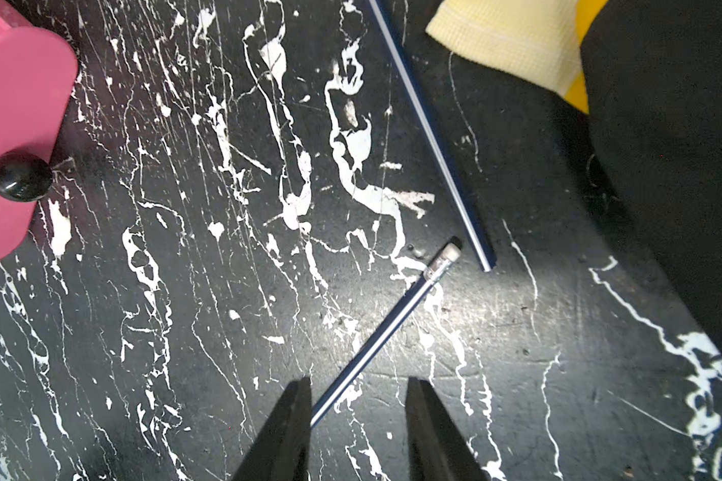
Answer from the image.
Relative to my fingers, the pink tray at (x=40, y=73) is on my left.
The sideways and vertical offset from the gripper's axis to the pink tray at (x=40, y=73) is 0.197 metres to the left and 0.061 metres up.
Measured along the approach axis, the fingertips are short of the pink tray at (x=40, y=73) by 0.155 metres.
